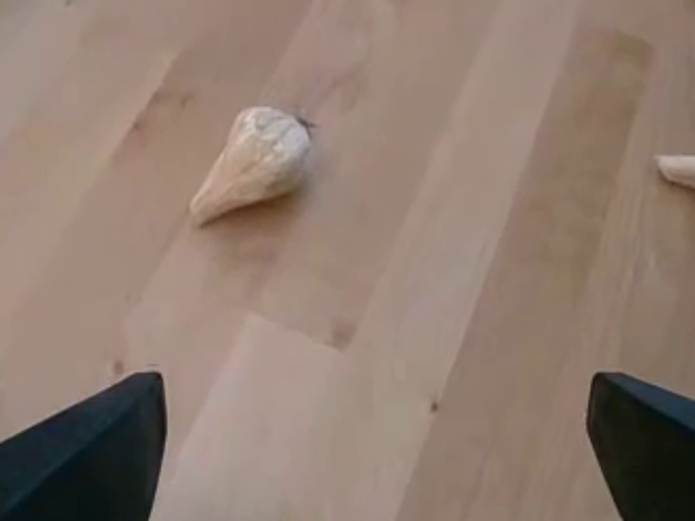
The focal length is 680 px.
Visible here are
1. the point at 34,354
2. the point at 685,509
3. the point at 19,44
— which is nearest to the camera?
the point at 685,509

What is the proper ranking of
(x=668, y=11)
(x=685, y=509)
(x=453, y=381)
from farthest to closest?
(x=668, y=11) → (x=453, y=381) → (x=685, y=509)

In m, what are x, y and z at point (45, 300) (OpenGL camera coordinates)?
(-0.133, -0.017, -0.291)

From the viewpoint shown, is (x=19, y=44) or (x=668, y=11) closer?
(x=19, y=44)

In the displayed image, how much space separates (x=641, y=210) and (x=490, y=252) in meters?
0.090

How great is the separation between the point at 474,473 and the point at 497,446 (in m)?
0.016

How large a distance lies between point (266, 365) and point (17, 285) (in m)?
0.115

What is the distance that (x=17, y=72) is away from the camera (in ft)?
1.102

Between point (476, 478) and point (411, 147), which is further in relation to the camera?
point (411, 147)

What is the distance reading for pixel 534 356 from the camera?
318 millimetres

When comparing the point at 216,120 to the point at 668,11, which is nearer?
the point at 216,120

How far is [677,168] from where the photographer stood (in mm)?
366

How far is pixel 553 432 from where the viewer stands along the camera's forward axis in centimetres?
30.5

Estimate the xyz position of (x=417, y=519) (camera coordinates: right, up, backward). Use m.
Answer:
(0.029, -0.109, -0.279)

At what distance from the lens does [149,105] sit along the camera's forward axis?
340 millimetres

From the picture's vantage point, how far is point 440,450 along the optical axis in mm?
293

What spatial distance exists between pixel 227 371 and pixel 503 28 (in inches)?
10.01

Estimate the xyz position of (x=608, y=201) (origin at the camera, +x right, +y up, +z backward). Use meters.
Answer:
(0.135, 0.030, -0.361)

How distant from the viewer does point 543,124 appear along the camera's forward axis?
37.6cm

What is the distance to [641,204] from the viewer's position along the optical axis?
364 millimetres

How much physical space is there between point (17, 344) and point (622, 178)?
1.016 ft

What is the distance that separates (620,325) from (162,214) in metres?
0.226

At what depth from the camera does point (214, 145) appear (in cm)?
33.7
